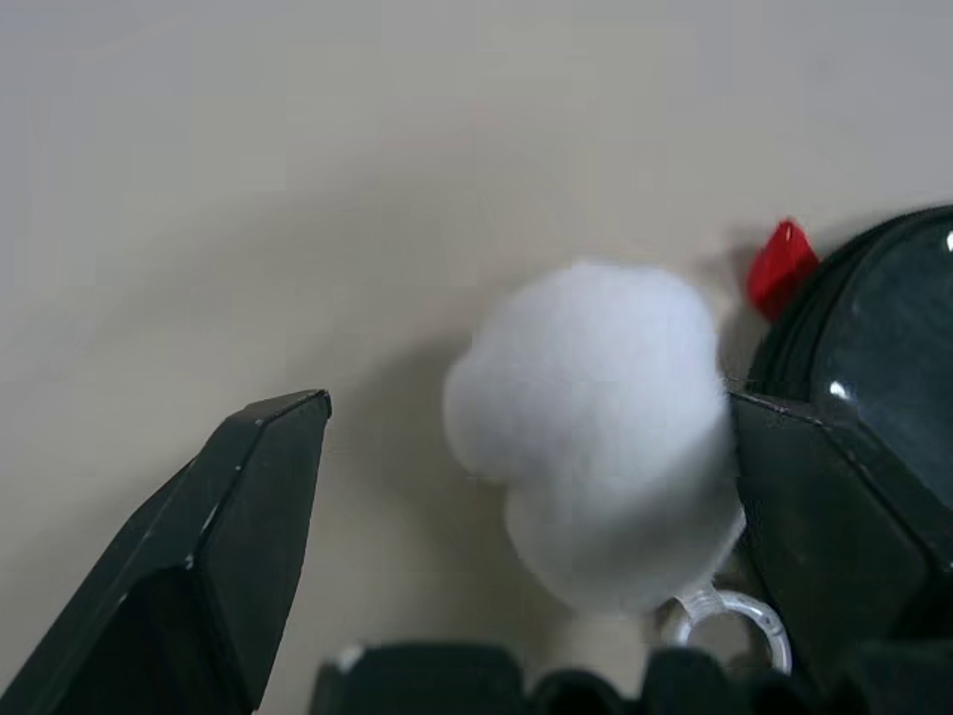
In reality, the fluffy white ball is 4 centimetres wide.
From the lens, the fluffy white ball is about 9 centimetres away.
